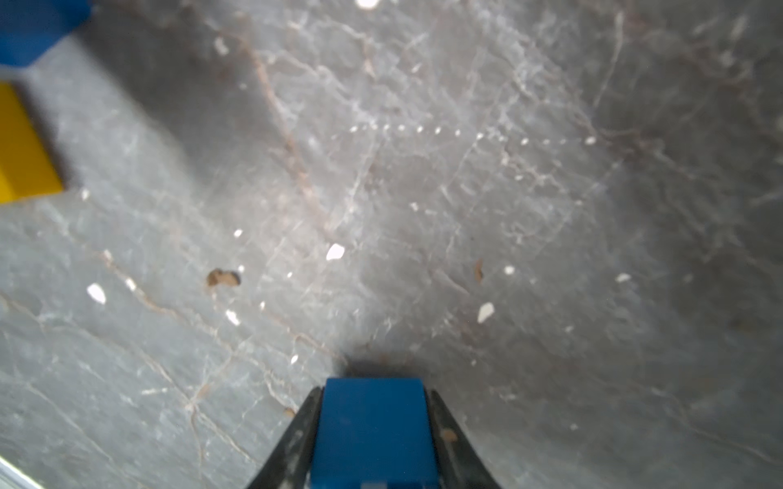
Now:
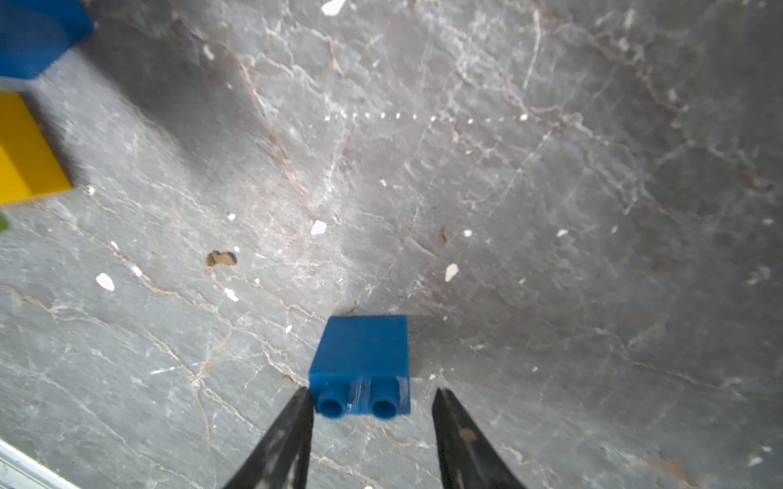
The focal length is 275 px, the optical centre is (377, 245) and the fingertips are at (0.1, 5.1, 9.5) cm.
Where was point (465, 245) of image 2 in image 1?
[505, 283]
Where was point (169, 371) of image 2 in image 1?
[162, 392]
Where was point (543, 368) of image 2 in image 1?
[584, 427]
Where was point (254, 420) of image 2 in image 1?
[250, 452]
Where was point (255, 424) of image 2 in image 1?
[251, 456]
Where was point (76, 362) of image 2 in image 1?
[63, 374]
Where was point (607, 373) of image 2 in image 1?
[660, 439]
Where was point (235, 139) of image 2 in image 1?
[247, 147]
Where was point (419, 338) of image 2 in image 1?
[441, 382]
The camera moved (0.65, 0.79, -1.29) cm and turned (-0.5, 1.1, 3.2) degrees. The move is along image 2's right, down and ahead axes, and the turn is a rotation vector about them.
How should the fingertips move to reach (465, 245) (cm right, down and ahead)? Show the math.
Match in image 1: (505, 283)
Lens distortion: small
With the camera's turn undone = (505, 283) rotated by (0.5, -1.1, -3.2) degrees = (500, 273)
Disparity in x = 500 − 465 = 35 px
Pixels from centre = 500 − 377 = 123 px
Depth = (focal length × move right − pixels from centre × move ahead) ÷ disparity = (275 × 0.65 − 123 × (-1.29)) ÷ 35 = (178.75 − (-158.67)) ÷ 35 = 337.42 ÷ 35 = 9.6 cm
Right of the camera = (x − centre x) × depth ÷ focal length = (465 − 377) × 9.6 ÷ 275 = 3.1 cm
Down from the camera = (y − centre y) × depth ÷ focal length = (245 − 245) × 9.6 ÷ 275 = 0.0 cm
From the fingertips = (right, down, depth) − fingertips = (3.1, 0.0, 9.6) − (0.1, 5.1, 9.5) = (3.0, -5.1, 0.1) cm
Between the fingers? no
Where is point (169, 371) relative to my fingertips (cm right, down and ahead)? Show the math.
Match in image 1: (162, 392)
Lens distortion: small
With the camera's turn undone = (162, 392) rotated by (0.5, -1.1, -3.2) degrees = (163, 403)
Disparity in y = 403 − 371 = 32 px
Pixels from centre = 403 − 245 = 158 px
Depth = (focal length × move down − pixels from centre × move ahead) ÷ disparity = (275 × 0.79 − 158 × (-1.29)) ÷ 32 = (217.25 − (-203.82)) ÷ 32 = 421.07 ÷ 32 = 13.2 cm
Right of the camera ≈ -9.9 cm
Down from the camera ≈ 5.6 cm
From the fingertips = (right, down, depth) − fingertips = (-9.9, 5.6, 13.2) − (0.1, 5.1, 9.5) = (-10.0, 0.5, 3.7) cm
Between the fingers? no
